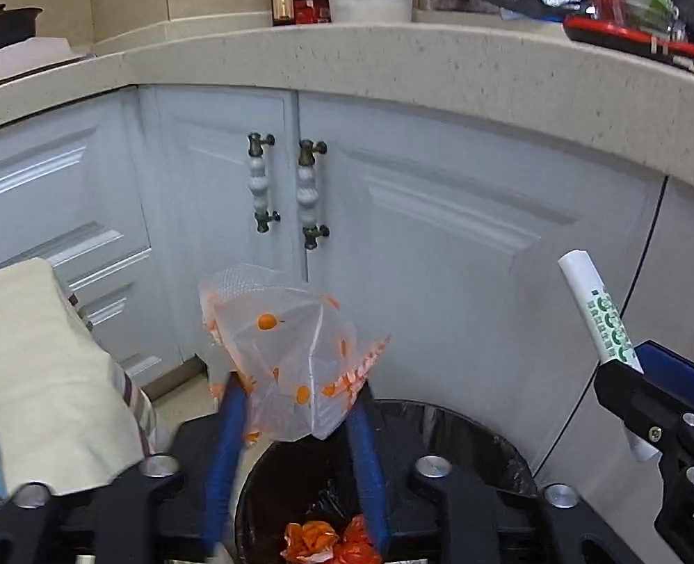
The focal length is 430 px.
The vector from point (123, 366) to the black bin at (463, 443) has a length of 71.9 cm.
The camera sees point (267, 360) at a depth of 11.4 cm.
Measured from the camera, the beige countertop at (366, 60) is 29.6 cm away.
